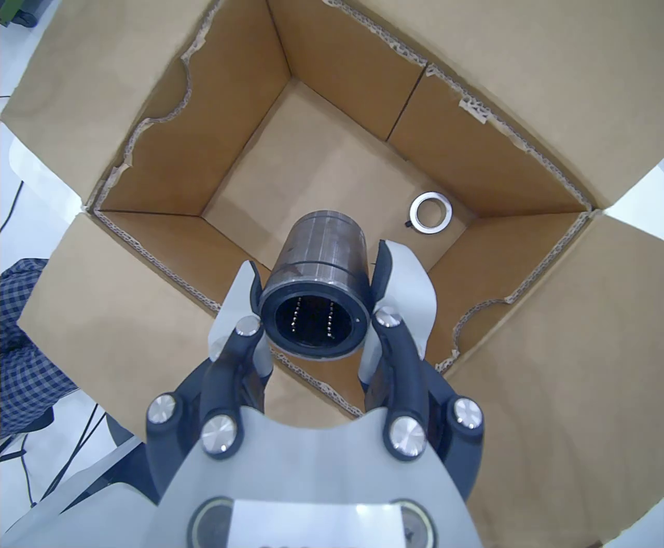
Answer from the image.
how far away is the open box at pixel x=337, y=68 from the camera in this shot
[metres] Roughly 0.219 metres from the viewpoint.
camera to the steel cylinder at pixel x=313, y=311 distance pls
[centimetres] Looks like 11.5 centimetres.
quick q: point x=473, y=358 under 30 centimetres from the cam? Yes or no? Yes
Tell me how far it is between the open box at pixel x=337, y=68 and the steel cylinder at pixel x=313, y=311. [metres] approx 0.230 metres
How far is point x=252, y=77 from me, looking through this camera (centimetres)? The camera is 24.0 centimetres from point x=252, y=77.
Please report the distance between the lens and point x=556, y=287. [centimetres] Around 15.5 centimetres.
